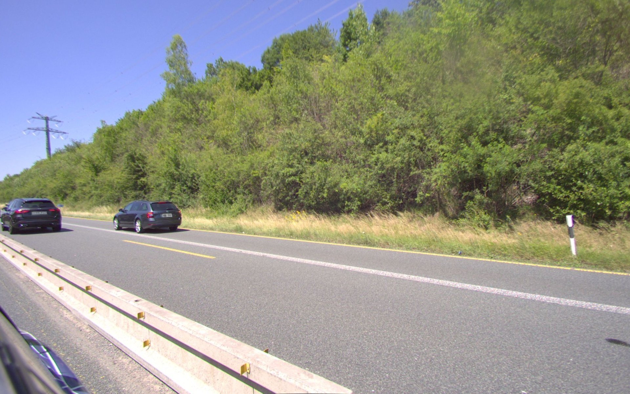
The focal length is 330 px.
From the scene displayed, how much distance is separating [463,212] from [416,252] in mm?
4266

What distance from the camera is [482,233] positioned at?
999cm

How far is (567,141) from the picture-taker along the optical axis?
33.1 ft

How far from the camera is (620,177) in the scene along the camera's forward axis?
8.95 m

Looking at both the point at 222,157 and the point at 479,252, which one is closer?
the point at 479,252

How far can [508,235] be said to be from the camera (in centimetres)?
986

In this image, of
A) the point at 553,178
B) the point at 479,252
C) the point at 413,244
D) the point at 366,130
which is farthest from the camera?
the point at 366,130

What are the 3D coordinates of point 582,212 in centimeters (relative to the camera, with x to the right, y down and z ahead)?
(772, 45, 928)

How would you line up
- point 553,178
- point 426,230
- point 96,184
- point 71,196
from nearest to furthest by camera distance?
point 553,178 < point 426,230 < point 96,184 < point 71,196

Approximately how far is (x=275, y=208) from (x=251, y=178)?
2.56 meters

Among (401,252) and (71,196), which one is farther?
(71,196)

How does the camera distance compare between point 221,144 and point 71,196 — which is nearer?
point 221,144

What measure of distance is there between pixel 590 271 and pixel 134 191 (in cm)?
3206

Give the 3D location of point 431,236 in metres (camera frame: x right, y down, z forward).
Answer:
(3.54, 1.15, 9.56)

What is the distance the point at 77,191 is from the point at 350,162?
136ft

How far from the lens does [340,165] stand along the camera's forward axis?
663 inches

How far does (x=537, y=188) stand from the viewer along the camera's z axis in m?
10.2

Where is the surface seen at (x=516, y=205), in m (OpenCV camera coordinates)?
(6.98, 0.30, 11.06)

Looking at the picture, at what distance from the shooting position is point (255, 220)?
53.1 feet

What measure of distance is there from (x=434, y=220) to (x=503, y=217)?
2229 mm

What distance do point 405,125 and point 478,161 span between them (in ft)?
11.7

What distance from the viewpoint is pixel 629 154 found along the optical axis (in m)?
8.91

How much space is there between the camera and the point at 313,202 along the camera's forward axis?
16355 mm
